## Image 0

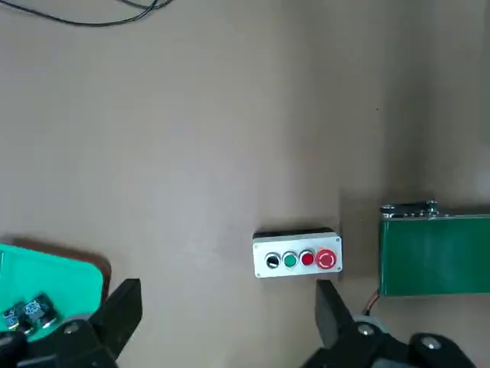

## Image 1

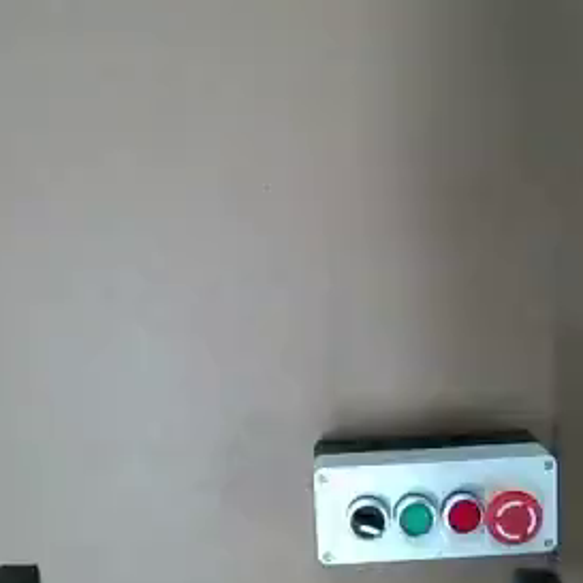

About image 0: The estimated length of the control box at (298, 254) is 172 mm.
